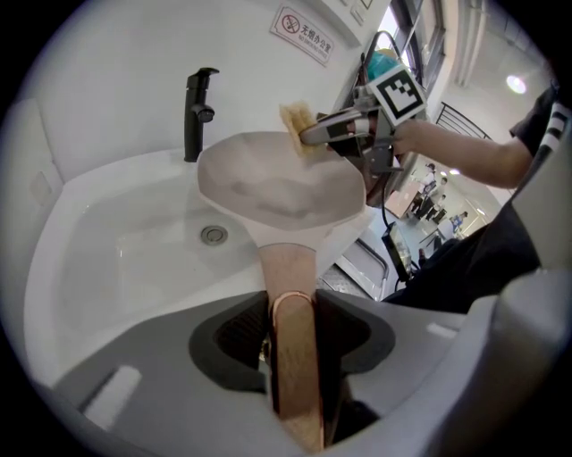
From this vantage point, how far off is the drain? 281 millimeters
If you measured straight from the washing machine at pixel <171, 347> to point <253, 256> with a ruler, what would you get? no washing machine in this image
